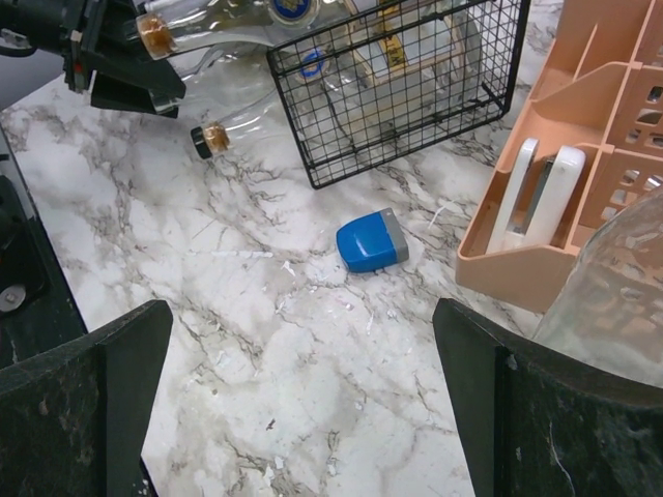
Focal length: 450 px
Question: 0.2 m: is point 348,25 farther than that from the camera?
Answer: yep

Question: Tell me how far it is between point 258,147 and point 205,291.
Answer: It's about 0.167 m.

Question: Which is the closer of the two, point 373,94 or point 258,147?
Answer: Looks like point 373,94.

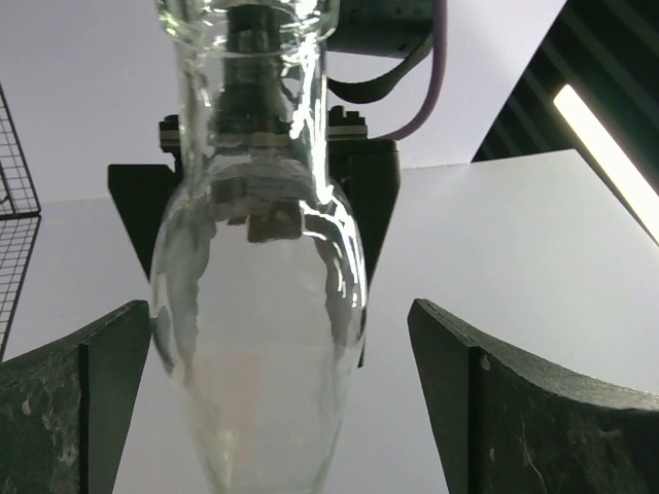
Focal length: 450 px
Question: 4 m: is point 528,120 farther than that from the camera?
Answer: nope

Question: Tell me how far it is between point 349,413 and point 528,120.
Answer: It's about 2.170 m.

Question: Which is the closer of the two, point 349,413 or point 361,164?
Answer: Looks like point 361,164.

